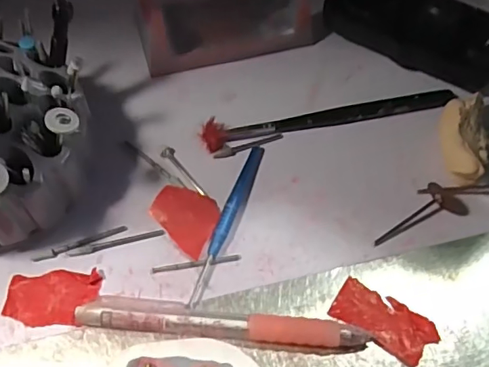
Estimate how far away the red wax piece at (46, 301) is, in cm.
25.1
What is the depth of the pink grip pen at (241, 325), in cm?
24.3
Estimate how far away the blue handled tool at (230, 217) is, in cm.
27.2
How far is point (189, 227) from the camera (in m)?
0.271
